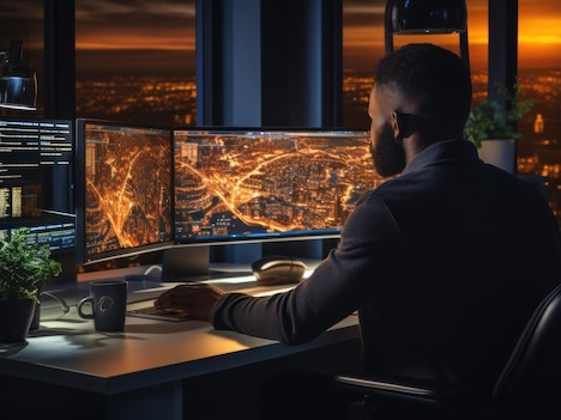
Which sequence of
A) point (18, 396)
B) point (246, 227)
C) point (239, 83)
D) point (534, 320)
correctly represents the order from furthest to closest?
point (239, 83)
point (246, 227)
point (18, 396)
point (534, 320)

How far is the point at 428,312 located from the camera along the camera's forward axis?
5.94 feet

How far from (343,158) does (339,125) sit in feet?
2.17

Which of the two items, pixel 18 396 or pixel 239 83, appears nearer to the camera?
pixel 18 396

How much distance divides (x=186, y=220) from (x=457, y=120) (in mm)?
1204

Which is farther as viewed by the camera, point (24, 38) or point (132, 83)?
point (132, 83)

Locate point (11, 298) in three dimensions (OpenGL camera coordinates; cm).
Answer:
(-59, -20, -210)

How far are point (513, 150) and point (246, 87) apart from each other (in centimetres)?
107

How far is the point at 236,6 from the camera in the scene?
3.76 metres

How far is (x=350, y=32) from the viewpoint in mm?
3936

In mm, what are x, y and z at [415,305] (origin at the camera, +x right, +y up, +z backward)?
(260, -185, -1818)

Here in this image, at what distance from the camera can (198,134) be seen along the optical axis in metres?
2.98

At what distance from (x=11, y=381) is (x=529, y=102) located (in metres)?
2.15

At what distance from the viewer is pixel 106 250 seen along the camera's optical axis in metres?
2.54

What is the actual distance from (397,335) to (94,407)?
0.94m

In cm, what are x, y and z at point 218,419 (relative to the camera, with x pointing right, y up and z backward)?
(-21, -71, -322)

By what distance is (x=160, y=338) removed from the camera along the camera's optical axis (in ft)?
7.04

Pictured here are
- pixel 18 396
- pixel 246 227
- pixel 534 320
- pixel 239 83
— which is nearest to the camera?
pixel 534 320

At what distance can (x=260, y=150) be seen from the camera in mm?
3094

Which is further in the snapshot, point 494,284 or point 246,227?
point 246,227

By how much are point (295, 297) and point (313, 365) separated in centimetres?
134

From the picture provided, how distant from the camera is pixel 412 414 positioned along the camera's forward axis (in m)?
1.86

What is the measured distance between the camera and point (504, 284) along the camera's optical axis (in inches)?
72.0
